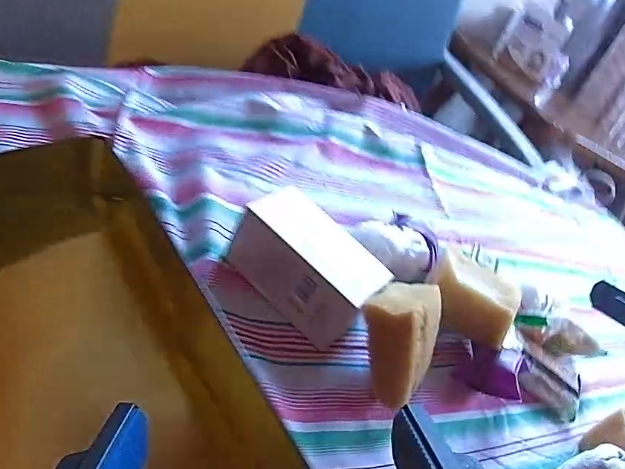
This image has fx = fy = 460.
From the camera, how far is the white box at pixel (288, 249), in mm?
Around 278 mm
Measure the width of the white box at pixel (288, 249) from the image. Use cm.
Around 9.4 cm
